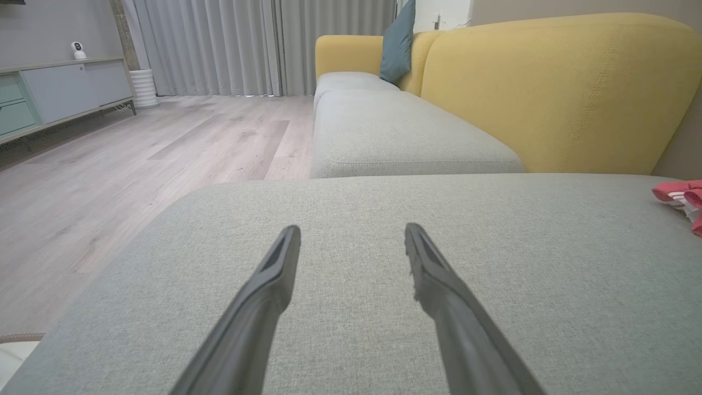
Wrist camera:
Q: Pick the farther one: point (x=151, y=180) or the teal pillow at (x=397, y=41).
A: the teal pillow at (x=397, y=41)
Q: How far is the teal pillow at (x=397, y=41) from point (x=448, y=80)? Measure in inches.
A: ~28.4in
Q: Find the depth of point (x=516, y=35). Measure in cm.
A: ~79.6cm
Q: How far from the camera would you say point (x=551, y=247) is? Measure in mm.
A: ~293mm
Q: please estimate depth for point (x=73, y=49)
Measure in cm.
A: ~204.5cm
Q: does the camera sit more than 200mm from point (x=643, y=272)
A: yes
